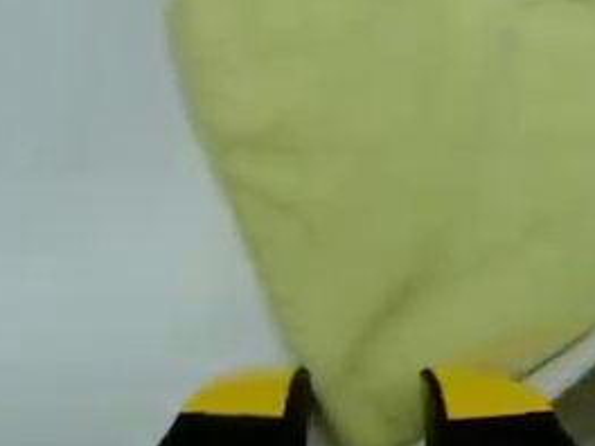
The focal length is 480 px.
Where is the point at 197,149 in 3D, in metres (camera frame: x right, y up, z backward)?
(-0.035, 0.024, -0.160)

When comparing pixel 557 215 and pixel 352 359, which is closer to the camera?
pixel 352 359

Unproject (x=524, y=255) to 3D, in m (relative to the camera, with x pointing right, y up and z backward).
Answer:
(0.081, -0.013, -0.160)

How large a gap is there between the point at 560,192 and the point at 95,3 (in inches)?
8.58

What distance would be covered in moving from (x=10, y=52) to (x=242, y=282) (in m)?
0.139

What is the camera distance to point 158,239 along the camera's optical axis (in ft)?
0.474

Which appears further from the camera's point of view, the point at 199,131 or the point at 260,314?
the point at 199,131

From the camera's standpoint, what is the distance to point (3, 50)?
0.167 meters

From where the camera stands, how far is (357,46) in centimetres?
19.3

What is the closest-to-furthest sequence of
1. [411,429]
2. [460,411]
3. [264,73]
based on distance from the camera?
[460,411], [411,429], [264,73]

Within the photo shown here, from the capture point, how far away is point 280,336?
137 mm

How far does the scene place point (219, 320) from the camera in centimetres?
13.7

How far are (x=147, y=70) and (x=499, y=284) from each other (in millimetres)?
151

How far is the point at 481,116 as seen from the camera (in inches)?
7.33

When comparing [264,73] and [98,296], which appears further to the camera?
[264,73]

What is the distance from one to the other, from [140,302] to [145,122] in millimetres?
65

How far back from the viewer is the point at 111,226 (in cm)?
14.4

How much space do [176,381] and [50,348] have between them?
3.9cm

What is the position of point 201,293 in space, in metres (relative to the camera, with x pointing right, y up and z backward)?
(-0.029, -0.021, -0.139)

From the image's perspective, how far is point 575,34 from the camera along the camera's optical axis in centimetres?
23.1

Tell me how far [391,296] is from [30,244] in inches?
4.53

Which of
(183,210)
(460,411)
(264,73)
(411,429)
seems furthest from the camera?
(264,73)

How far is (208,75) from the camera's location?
0.568 ft
